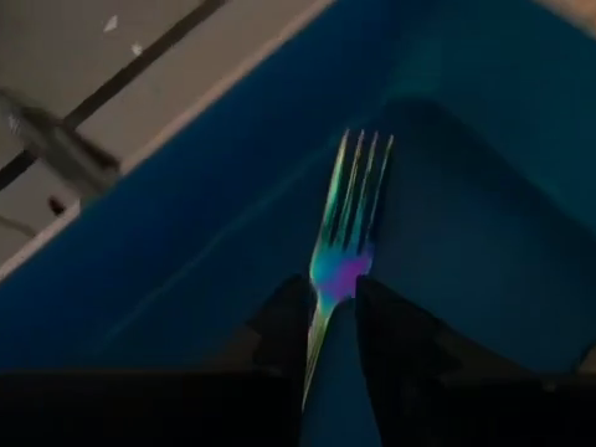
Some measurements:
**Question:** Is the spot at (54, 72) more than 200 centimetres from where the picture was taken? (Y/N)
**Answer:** N

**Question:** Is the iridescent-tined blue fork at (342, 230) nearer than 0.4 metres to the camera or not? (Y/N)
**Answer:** Y

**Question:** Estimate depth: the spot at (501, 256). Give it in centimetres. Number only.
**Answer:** 16.1

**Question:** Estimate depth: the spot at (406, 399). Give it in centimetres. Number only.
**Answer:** 6.9

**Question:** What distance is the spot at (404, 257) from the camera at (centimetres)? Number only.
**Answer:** 16.8

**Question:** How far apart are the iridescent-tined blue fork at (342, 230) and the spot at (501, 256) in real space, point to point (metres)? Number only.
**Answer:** 0.065

